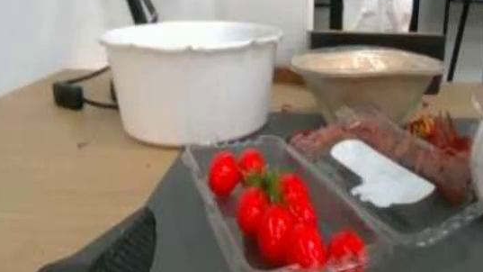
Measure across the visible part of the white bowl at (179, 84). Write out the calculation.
Actual size ~ 18.0 cm
Edges: (113, 84), (272, 84)
Apparent size = 272 - 113 = 159 px
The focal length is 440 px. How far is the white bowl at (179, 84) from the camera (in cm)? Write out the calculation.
Depth = focal length * actual size / apparent size = 440 * 18.0 / 159 = 49.8 cm
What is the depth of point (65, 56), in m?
0.841
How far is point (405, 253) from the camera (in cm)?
31.5
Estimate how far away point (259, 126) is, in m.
0.538
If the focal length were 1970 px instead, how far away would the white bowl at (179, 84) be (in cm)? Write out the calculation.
Depth = focal length * actual size / apparent size = 1970 * 18.0 / 159 = 223.0 cm
